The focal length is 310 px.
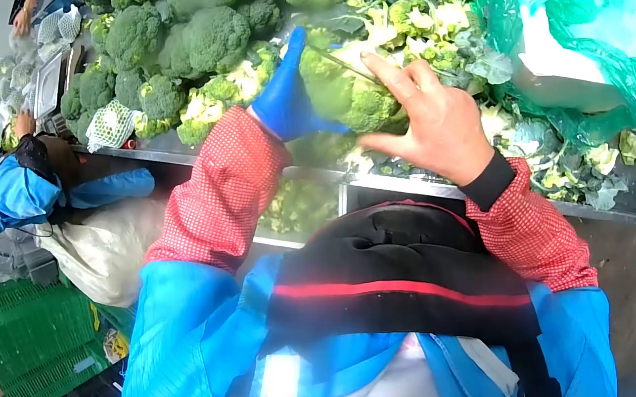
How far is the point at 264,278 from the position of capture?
26.9cm

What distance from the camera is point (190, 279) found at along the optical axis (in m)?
0.262

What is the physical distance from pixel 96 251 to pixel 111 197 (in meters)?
0.221

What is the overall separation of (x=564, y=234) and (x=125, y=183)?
1.246 meters

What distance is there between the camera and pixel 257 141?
1.026 feet

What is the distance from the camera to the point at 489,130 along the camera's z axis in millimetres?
406

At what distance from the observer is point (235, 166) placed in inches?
12.45

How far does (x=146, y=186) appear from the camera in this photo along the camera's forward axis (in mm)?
1078

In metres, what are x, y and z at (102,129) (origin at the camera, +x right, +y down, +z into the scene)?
(-0.576, -0.177, 0.644)

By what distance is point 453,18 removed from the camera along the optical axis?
0.343m

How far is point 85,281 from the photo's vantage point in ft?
2.981

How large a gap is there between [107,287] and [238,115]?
1.034m

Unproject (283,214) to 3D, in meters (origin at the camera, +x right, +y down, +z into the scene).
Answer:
(-0.149, 0.070, 1.318)

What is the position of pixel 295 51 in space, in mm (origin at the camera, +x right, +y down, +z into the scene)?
(-25, -156, 294)

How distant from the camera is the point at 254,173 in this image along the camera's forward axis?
321mm
